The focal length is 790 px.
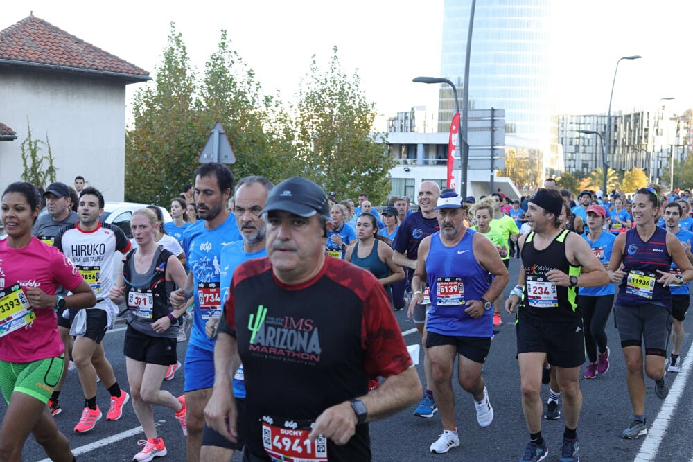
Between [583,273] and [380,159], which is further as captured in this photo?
[380,159]

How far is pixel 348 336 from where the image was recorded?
2.68 m

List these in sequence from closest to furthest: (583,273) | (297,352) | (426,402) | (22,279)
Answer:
(297,352)
(22,279)
(583,273)
(426,402)

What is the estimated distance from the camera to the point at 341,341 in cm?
267

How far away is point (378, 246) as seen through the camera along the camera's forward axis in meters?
9.47

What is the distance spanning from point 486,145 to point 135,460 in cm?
1642

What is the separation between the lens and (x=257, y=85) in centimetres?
3559

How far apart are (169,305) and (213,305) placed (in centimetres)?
172

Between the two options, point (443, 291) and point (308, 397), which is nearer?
point (308, 397)

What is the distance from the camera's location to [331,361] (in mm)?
2678

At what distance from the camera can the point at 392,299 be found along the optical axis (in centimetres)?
1124

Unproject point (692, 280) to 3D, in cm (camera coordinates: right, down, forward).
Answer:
(318, 45, 727)

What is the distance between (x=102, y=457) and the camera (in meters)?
5.87

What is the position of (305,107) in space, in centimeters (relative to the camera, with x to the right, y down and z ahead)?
(-189, -569, 3628)

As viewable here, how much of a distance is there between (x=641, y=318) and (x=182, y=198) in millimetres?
9029

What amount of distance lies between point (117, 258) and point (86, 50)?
18335 mm

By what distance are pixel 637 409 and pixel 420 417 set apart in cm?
189

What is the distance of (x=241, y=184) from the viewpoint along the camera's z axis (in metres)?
4.23

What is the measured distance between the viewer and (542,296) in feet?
19.8

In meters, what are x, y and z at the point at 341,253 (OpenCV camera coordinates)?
(-0.07, 0.35, 12.18)

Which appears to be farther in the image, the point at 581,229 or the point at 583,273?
the point at 581,229

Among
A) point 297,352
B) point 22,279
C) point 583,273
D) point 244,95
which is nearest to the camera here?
point 297,352

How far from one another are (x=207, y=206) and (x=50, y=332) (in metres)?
1.19
